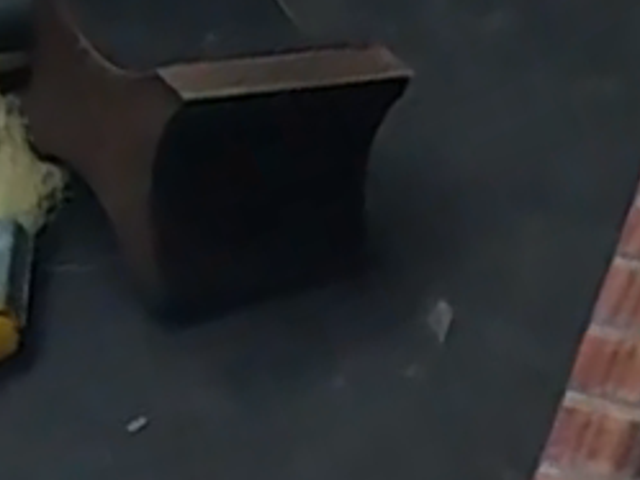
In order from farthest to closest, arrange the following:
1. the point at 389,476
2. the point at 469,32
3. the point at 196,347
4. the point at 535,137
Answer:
the point at 469,32
the point at 535,137
the point at 196,347
the point at 389,476

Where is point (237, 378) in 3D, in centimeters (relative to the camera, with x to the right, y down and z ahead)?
(-2.0, 3.3, 36.0)

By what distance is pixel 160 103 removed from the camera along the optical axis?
348 mm

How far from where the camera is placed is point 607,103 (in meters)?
0.480

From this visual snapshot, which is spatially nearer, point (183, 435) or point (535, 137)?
point (183, 435)

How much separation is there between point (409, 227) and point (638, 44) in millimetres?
144

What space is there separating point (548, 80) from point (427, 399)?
0.528 ft

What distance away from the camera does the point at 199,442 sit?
13.41 inches

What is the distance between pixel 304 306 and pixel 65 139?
0.079m

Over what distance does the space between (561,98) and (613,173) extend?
1.85 inches

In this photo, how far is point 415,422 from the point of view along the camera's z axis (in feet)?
1.166

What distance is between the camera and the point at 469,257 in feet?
1.340

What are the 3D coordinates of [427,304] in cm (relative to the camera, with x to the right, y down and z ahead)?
(2.8, 1.6, 38.9)

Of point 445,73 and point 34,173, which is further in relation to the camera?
point 445,73

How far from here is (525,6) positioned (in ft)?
1.748

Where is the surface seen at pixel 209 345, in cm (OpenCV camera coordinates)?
(-2.7, 2.6, 37.2)

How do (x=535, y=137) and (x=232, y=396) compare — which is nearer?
(x=232, y=396)

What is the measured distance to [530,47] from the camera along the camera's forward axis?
50.8cm

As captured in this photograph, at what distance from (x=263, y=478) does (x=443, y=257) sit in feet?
0.322

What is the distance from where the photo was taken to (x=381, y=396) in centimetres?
36.3

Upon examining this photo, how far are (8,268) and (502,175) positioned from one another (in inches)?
5.88

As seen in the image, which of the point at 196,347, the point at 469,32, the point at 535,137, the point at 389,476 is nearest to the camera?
the point at 389,476

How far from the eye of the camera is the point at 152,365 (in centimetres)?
36.0
